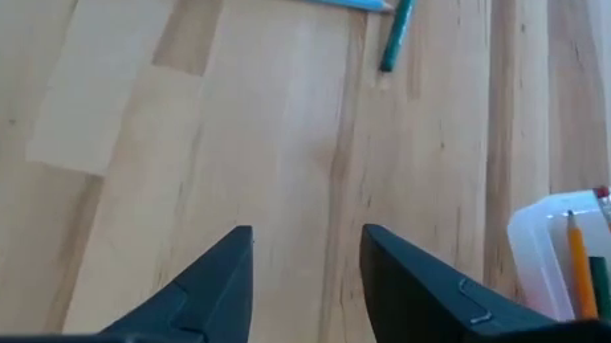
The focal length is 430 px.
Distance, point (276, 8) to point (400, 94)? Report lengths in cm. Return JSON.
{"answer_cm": 9.5}

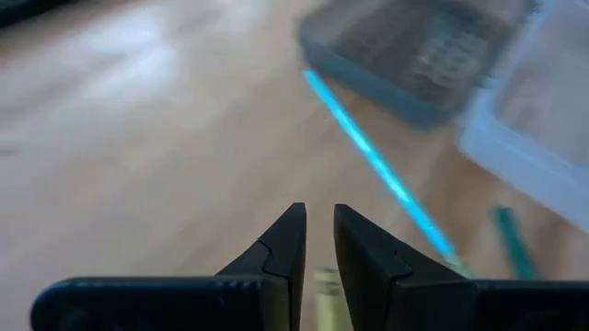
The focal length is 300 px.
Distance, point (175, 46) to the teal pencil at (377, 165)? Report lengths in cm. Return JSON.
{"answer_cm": 18.4}

